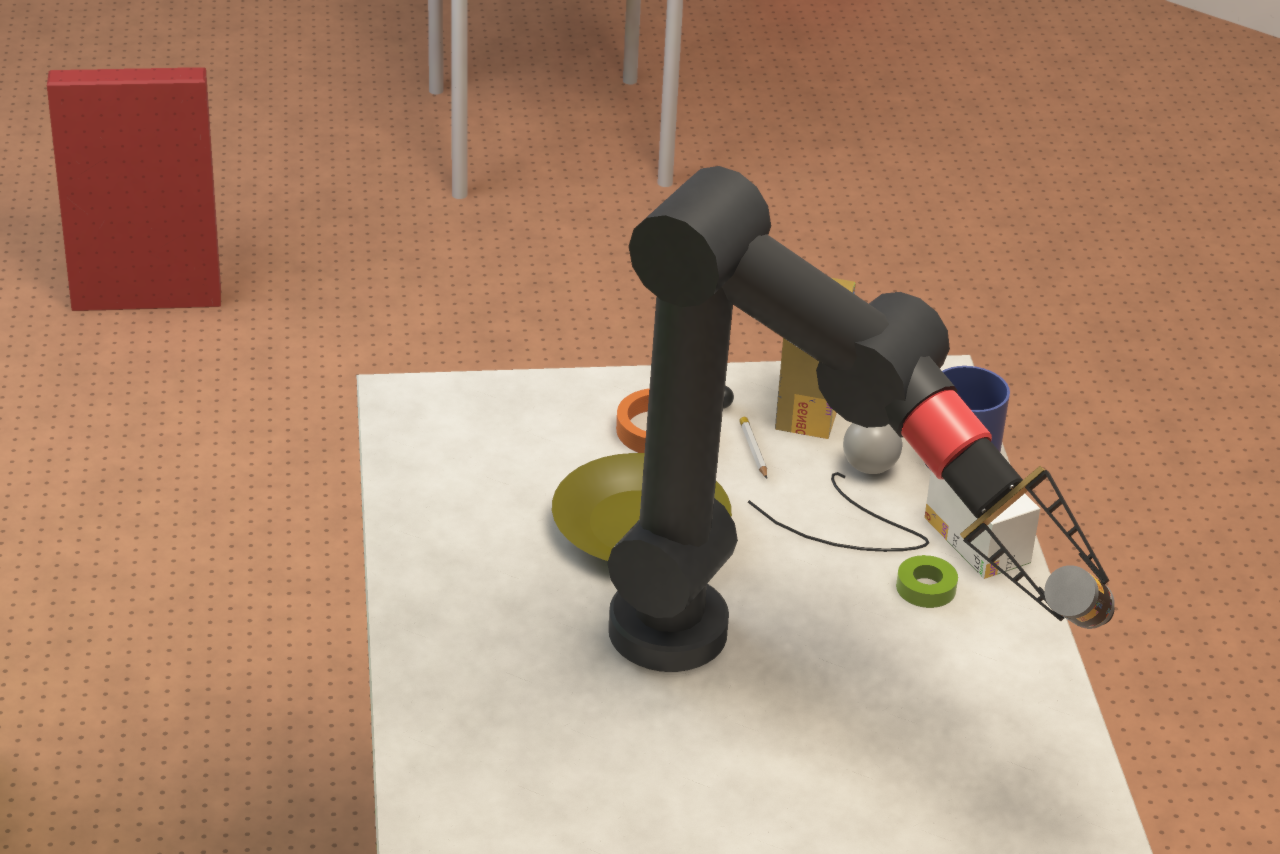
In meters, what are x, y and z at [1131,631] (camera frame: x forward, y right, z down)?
(3.808, 0.724, 0.301)

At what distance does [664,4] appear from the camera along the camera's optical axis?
5.308m

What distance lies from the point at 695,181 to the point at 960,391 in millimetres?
667

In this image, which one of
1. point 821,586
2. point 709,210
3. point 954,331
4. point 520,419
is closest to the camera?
point 709,210

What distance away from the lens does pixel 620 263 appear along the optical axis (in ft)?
14.874

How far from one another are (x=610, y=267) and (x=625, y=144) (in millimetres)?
420

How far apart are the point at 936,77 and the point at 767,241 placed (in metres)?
2.808

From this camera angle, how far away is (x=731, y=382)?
10.001ft

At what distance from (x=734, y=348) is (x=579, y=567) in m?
1.615

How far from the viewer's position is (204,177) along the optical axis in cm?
421.6

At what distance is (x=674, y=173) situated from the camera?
15.687 feet

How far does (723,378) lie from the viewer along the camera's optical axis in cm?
246.7

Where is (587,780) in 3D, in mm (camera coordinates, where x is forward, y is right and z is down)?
(2513, -51, 344)

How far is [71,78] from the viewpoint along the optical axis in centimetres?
409.6

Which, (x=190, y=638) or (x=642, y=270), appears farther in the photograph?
(x=190, y=638)

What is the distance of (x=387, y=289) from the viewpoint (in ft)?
14.565

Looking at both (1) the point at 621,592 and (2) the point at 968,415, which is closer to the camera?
(2) the point at 968,415
